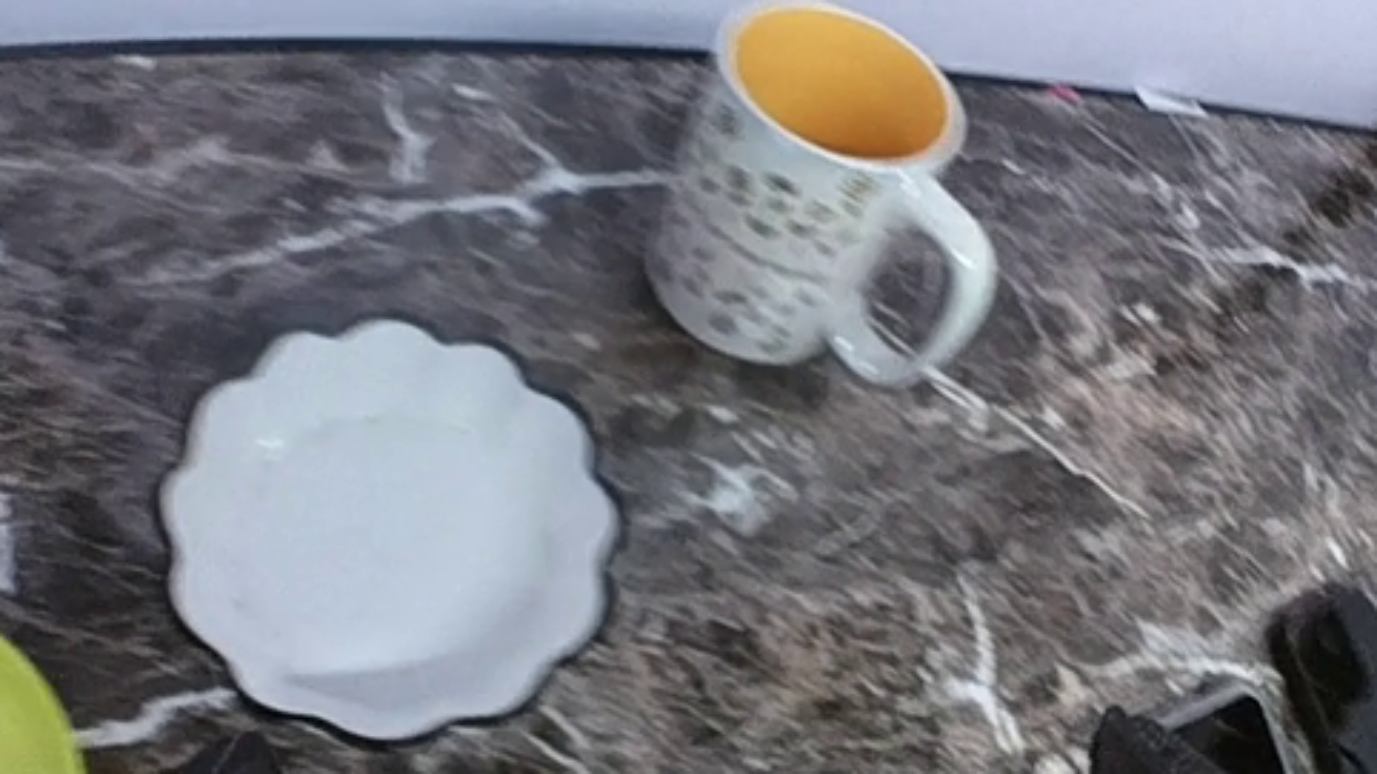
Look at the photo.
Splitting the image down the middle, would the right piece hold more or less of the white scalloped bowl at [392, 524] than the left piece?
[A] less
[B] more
A
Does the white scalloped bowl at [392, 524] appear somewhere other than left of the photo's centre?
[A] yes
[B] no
B
